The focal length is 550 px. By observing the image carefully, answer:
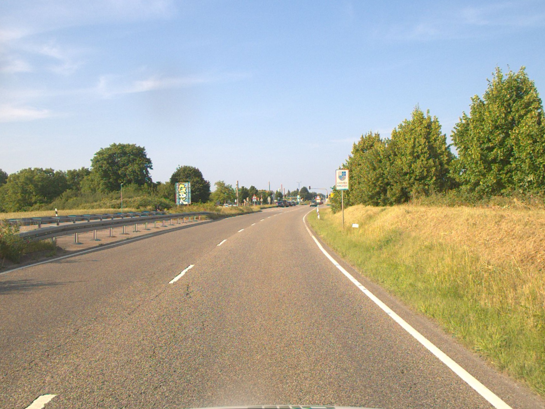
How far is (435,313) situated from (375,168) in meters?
28.3

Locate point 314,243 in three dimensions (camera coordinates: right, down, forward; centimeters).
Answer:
(156, 139, 2059)

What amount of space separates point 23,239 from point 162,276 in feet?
13.7

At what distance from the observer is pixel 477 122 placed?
1931 centimetres

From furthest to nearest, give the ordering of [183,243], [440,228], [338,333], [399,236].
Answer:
1. [183,243]
2. [399,236]
3. [440,228]
4. [338,333]

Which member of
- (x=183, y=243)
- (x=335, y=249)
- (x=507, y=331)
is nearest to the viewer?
(x=507, y=331)

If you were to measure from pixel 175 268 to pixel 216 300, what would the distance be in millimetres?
4130

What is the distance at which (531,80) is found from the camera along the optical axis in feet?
62.8

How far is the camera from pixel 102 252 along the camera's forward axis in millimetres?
16270

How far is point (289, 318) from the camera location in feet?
24.1

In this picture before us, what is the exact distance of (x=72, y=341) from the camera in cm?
595

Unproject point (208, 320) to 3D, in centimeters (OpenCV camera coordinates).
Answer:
(-83, 143, 711)

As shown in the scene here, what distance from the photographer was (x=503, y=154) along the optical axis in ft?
60.5

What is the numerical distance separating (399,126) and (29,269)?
27.5 meters

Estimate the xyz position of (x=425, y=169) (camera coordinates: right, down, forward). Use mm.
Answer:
(9075, -1978, 32752)

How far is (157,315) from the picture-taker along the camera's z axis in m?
7.42

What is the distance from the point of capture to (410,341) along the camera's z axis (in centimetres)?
624

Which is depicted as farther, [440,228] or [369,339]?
[440,228]

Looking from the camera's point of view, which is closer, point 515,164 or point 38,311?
point 38,311

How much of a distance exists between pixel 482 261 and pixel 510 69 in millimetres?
11988

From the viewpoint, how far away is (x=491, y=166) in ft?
57.7

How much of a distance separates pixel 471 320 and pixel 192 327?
3.37 m
